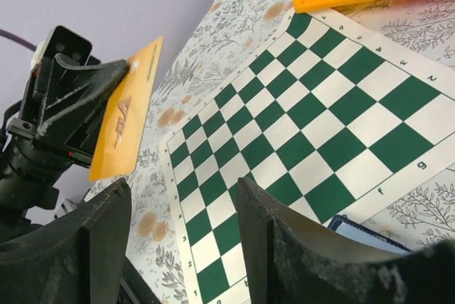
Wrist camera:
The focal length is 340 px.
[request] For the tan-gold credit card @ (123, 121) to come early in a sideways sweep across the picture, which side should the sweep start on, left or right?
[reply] Left.
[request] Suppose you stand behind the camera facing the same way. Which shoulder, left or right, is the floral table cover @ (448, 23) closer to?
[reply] Right.
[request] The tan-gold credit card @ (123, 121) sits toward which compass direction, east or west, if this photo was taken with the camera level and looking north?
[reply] West.
